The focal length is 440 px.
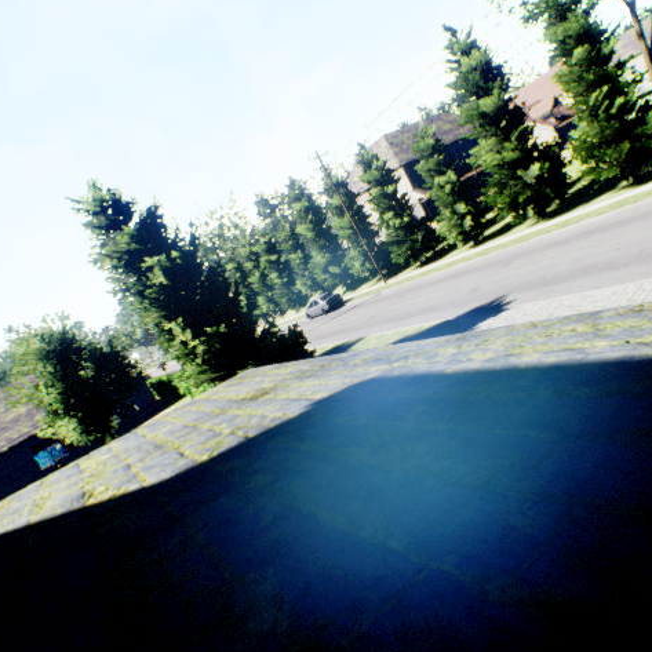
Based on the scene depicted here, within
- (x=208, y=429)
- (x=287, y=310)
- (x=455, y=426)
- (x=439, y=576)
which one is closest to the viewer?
(x=439, y=576)

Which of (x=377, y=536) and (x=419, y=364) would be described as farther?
(x=419, y=364)

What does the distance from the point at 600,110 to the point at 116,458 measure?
24445 millimetres

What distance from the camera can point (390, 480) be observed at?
1792 mm

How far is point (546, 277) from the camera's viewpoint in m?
15.1

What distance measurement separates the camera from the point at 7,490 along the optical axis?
33073mm

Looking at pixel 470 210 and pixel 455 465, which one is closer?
pixel 455 465

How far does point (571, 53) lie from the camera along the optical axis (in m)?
20.3

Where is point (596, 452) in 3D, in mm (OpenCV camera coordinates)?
(891, 417, 1405)

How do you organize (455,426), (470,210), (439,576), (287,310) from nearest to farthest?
1. (439,576)
2. (455,426)
3. (470,210)
4. (287,310)

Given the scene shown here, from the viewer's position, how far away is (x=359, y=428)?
8.75 ft

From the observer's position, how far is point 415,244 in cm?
3404

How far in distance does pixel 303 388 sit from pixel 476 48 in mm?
26677

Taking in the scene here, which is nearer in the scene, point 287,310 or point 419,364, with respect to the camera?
point 419,364

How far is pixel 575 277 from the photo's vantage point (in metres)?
13.5

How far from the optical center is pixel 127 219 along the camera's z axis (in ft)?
49.7

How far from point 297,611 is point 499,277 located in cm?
1926

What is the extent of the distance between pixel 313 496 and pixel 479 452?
0.72 meters

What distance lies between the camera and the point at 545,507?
1231 millimetres

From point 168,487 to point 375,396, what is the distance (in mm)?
1515

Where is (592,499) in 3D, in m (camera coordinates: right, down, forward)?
(0.74, 0.48, 1.19)

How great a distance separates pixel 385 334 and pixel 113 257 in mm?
11116

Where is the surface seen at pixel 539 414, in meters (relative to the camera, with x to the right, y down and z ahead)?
(0.93, 0.38, 1.87)
